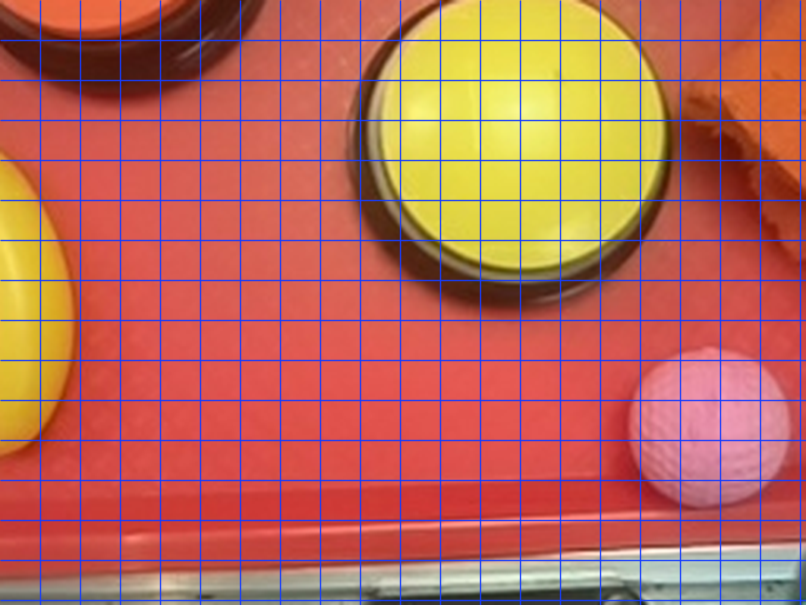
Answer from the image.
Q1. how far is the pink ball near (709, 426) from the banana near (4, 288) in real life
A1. 18 centimetres or so.

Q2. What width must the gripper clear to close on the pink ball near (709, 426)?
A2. Around 4 centimetres across.

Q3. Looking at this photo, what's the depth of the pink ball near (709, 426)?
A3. It's about 26 centimetres away.

